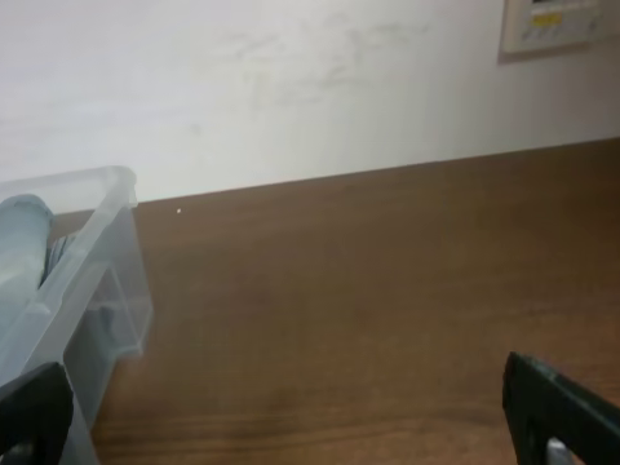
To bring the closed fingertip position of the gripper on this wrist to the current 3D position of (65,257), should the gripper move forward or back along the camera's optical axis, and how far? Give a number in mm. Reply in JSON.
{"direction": "forward", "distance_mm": 126}

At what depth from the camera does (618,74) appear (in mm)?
618

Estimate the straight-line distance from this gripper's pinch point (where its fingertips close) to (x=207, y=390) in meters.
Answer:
0.237

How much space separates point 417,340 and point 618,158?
0.460 meters

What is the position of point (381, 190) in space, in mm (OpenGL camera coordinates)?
(95, 57, -576)

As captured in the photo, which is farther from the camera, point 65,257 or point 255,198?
point 255,198

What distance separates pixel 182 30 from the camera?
51.6 centimetres

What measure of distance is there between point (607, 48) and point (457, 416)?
57.2 centimetres

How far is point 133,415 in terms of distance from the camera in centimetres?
28.9

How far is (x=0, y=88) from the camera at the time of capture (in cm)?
51.5

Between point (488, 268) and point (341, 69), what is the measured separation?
0.322m

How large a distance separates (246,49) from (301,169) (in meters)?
0.184

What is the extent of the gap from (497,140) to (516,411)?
62.5cm

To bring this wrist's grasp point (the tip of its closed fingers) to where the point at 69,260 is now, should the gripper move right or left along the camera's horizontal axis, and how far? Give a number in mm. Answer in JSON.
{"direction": "left", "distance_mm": 123}

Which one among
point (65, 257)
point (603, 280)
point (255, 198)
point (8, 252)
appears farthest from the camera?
point (255, 198)

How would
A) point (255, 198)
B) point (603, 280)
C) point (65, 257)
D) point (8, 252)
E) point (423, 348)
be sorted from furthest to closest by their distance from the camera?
1. point (255, 198)
2. point (603, 280)
3. point (423, 348)
4. point (8, 252)
5. point (65, 257)

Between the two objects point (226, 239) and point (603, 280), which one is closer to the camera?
point (603, 280)

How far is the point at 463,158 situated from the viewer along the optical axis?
651 mm

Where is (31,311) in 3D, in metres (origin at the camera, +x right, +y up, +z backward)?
(-0.128, -0.037, -0.180)

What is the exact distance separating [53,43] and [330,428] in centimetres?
54.9

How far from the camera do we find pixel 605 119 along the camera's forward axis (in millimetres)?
649

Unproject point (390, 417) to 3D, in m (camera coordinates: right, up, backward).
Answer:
(0.052, -0.121, -0.279)

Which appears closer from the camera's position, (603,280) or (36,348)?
(36,348)

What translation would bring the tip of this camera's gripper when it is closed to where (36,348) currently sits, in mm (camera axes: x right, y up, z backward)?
(-108, -15, -75)

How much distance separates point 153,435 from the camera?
0.274 meters

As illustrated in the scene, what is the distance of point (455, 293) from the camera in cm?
38.3

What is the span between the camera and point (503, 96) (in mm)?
613
